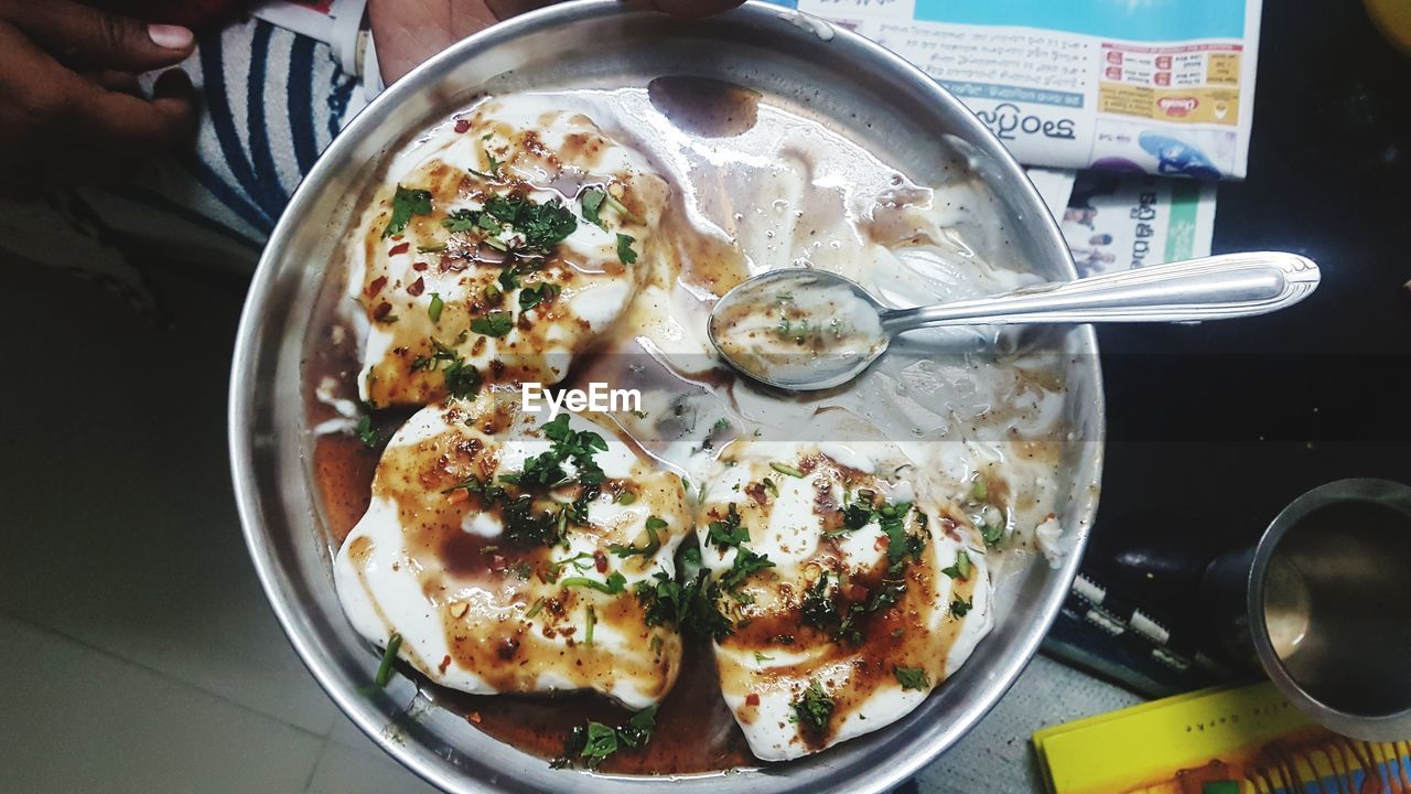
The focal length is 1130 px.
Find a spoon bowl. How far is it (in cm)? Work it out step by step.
Pixel: (799, 328)
Edge pixels: (707, 325), (891, 338)
Size in pixels = √((891 - 707)² + (338 - 325)²) = 184 px
Real size ≈ 4.9 cm
Depth = focal length × real size / size in pixels = 1130 × 4.9 / 184 = 30.1 cm
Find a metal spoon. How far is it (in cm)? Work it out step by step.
Pixel: (872, 324)
Edge pixels: (711, 336), (1316, 277)
Size in pixels = √((1316 - 711)² + (336 - 277)²) = 608 px
Real size ≈ 16.3 cm
Depth = focal length × real size / size in pixels = 1130 × 16.3 / 608 = 30.3 cm
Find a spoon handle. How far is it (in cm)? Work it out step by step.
Pixel: (1134, 294)
Edge pixels: (885, 320), (1316, 277)
Size in pixels = √((1316 - 885)² + (320 - 277)²) = 433 px
Real size ≈ 10.9 cm
Depth = focal length × real size / size in pixels = 1130 × 10.9 / 433 = 28.4 cm
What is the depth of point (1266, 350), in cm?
33.5
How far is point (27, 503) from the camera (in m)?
0.41
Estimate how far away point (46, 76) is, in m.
0.29
